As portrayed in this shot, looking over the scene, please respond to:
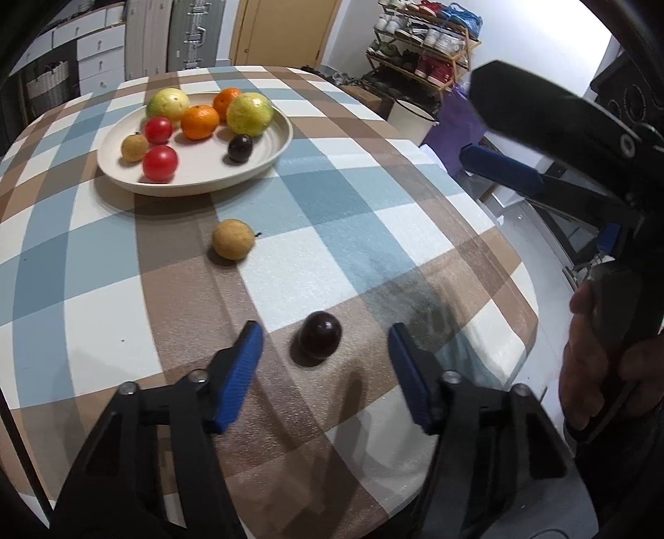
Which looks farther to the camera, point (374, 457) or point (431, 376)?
point (374, 457)

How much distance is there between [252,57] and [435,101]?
195.6cm

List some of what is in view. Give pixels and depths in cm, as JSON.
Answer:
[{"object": "table", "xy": [374, 265], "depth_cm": 23.9}, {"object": "cream plate", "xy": [199, 183], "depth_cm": 19.3}, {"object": "dark plum", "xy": [321, 340], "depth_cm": 15.6}, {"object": "small tan fruit", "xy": [233, 239], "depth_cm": 18.2}]

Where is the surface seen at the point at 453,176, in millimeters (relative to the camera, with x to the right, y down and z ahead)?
(939, -603, 1623)

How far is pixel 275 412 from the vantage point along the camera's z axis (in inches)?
5.59

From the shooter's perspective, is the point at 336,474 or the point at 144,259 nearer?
the point at 336,474

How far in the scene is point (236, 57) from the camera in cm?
193.5

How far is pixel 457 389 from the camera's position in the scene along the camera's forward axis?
0.067 metres

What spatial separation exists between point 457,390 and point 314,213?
0.714 ft

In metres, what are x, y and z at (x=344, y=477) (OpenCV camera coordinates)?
(0.013, 0.146, 0.124)

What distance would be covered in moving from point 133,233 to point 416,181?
375 millimetres

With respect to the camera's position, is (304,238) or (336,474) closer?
(336,474)

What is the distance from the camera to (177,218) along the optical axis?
206mm

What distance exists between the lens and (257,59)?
2073mm

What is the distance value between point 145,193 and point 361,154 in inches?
11.75

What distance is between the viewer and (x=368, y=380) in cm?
17.2

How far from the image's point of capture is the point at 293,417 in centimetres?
14.3

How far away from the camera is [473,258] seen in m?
0.295
